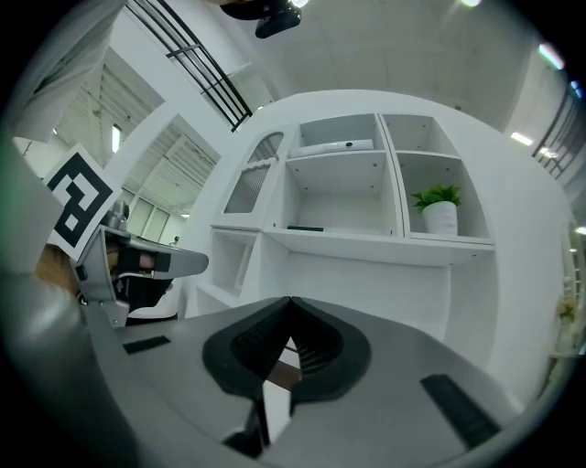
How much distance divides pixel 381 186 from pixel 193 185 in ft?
12.175

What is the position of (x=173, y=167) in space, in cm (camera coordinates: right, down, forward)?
(-254.9, -138.1, 222.8)

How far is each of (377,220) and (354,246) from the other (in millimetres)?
256

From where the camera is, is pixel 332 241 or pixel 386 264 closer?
pixel 332 241

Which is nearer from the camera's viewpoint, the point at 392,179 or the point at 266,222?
the point at 392,179

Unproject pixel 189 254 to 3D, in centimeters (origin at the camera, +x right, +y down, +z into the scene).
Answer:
(-11.8, 2.5, 13.4)

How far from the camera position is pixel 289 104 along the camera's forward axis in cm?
153.1

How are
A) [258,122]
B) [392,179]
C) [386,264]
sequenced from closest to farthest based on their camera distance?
[392,179] → [386,264] → [258,122]

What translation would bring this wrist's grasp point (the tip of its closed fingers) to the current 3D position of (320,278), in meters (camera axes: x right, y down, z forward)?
(0.119, 0.134, 0.433)

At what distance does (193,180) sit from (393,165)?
3.569 meters

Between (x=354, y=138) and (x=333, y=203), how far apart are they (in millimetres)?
381

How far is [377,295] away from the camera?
433 millimetres

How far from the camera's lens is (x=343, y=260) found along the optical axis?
1.743 ft

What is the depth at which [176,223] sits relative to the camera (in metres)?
4.956

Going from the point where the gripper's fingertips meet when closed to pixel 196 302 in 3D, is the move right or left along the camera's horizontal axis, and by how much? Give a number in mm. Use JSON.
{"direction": "left", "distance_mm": 391}

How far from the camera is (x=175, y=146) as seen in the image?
150.5cm

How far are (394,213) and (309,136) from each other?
636 mm

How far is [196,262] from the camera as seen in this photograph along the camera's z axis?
14.8cm

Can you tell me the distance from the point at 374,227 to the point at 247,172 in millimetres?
620

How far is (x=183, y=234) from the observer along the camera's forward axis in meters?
1.198

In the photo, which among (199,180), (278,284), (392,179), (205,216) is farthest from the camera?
(199,180)

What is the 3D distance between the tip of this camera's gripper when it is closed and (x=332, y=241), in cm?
29.7

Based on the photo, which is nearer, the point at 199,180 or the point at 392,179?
the point at 392,179

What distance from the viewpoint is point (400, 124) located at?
45.5cm

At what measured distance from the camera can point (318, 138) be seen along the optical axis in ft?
2.227

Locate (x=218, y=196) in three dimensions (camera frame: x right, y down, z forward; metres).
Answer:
(-0.678, -0.330, 1.140)

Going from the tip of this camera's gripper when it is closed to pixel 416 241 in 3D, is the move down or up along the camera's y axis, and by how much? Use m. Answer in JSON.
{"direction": "up", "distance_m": 0.031}
